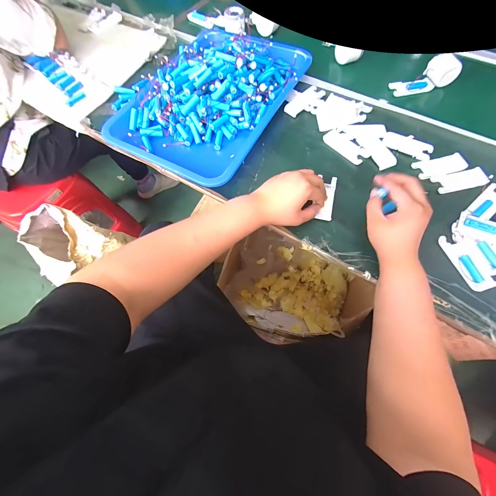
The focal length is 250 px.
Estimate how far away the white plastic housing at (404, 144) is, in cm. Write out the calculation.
Opposite edges: (384, 135), (430, 154)
Actual size ≈ 10.7 cm
Size in the image = sqrt((430 - 384)^2 + (154 - 135)^2) = 50 px
Depth = focal length * actual size / size in the image = 250 * 10.7 / 50 = 53.5 cm
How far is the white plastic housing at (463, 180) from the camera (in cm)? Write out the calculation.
Opposite edges: (437, 190), (489, 178)
Actual size ≈ 10.5 cm
Size in the image = sqrt((489 - 437)^2 + (190 - 178)^2) = 53 px
Depth = focal length * actual size / size in the image = 250 * 10.5 / 53 = 49.5 cm
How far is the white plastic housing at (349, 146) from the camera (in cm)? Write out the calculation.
Opposite edges: (329, 131), (367, 158)
Actual size ≈ 10.3 cm
Size in the image = sqrt((367 - 329)^2 + (158 - 131)^2) = 47 px
Depth = focal length * actual size / size in the image = 250 * 10.3 / 47 = 54.8 cm
